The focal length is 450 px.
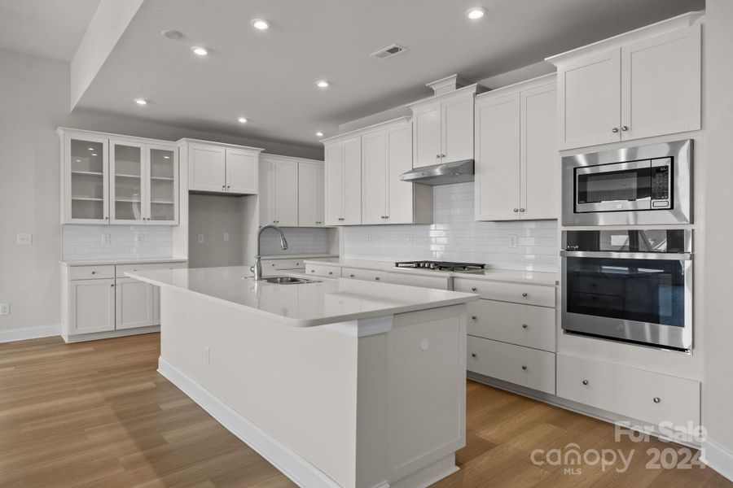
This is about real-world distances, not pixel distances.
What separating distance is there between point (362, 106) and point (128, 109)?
270 centimetres

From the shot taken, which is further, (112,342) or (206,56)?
(112,342)

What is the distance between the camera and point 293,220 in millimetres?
6684

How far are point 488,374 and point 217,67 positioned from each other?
3.38m

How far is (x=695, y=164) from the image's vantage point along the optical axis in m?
2.43

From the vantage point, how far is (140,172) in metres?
5.43

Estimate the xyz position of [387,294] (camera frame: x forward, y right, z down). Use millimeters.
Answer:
(2318, 107, 263)

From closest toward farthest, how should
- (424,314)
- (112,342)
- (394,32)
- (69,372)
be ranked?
1. (424,314)
2. (394,32)
3. (69,372)
4. (112,342)

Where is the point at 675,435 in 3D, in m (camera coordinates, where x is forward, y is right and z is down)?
(2.51, 1.72, 1.07)

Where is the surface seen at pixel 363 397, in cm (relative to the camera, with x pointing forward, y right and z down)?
(186, -1, 63)

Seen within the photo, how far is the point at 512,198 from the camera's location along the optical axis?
360cm

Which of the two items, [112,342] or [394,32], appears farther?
[112,342]

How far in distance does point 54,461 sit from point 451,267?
301 centimetres

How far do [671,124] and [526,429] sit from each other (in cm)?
195

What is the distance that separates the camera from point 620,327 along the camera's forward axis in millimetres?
2732

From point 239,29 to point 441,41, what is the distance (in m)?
1.46

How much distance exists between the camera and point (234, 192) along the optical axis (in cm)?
608

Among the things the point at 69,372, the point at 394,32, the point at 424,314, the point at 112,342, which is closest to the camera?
the point at 424,314

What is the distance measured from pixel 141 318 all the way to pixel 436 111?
160 inches

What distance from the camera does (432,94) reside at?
4.53 metres

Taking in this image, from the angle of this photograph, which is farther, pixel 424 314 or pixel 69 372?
pixel 69 372

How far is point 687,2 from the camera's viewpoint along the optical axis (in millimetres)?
2799

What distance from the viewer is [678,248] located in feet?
8.17
